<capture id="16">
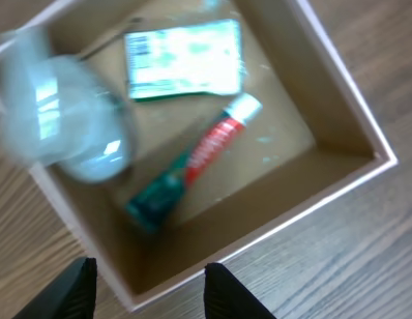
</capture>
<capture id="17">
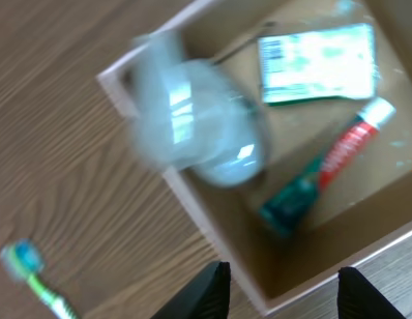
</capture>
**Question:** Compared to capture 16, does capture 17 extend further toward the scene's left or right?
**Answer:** left

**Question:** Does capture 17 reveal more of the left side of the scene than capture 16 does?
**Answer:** yes

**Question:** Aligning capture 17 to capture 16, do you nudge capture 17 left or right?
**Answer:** left

